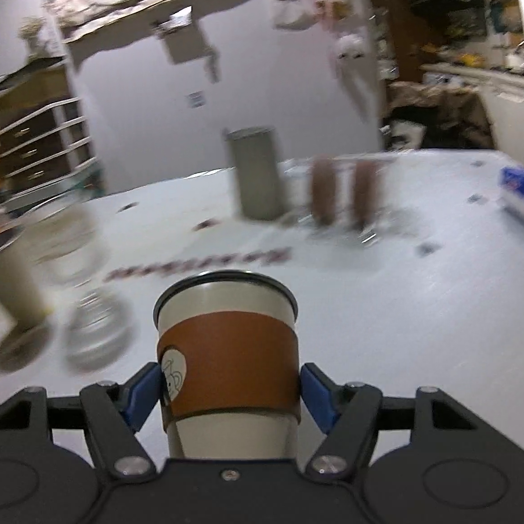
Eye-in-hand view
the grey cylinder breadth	0.061 m
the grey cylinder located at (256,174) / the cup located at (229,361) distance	0.335 m
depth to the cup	0.117 m
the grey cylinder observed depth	0.406 m
